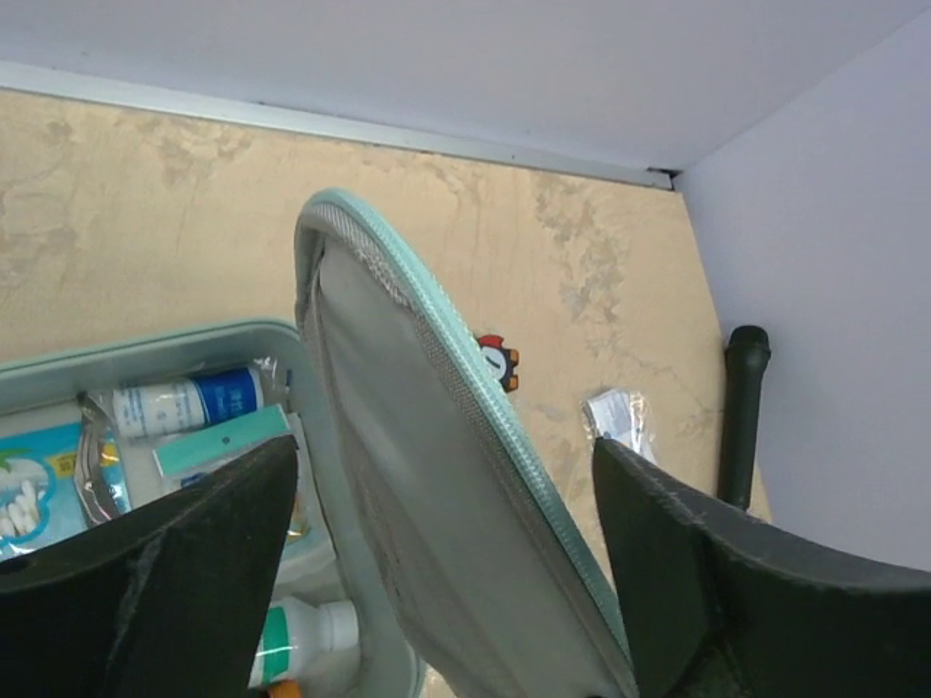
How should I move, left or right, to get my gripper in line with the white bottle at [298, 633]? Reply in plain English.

To bring the tool in line with the white bottle at [298, 633], nudge it left.

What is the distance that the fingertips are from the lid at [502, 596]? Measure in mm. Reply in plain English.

The gap from the gripper tips to the lid at [502, 596] is around 49 millimetres.

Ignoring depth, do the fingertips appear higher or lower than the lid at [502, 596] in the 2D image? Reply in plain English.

In the 2D image, the fingertips appear higher than the lid at [502, 596].

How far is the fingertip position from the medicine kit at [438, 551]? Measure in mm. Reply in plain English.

The gap between the jaw tips and the medicine kit at [438, 551] is about 53 millimetres.

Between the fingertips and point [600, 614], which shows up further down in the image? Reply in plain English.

In the image, point [600, 614] appears further down.

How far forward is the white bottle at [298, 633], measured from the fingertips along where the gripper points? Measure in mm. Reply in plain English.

Depth-wise, along the approach, the white bottle at [298, 633] lies in front of the fingers by 18 millimetres.

